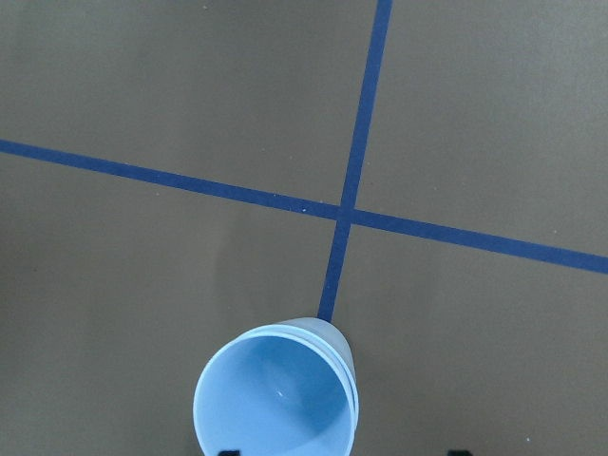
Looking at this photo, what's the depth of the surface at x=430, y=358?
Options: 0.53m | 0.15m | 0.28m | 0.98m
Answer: 0.28m
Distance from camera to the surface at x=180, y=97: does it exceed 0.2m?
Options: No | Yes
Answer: Yes
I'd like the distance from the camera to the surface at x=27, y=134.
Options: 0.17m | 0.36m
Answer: 0.36m
